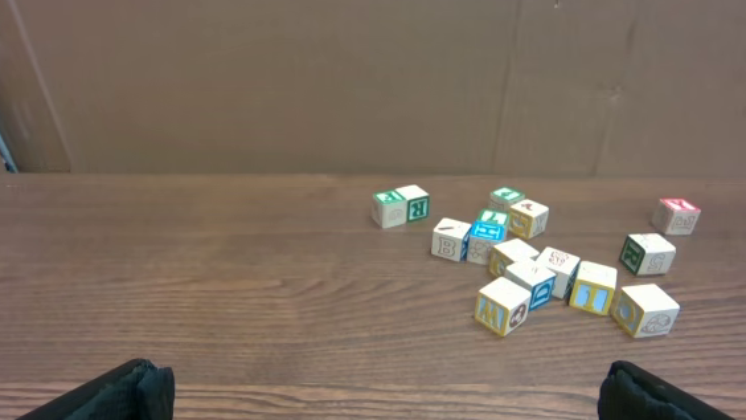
From the viewpoint of this photo, the green-faced cube at (417, 198) is 0.486 metres away.
Ignoring sideways offset, the small pale cube at (647, 310) is ahead of the fingertips along the gripper's axis by 0.193 metres.
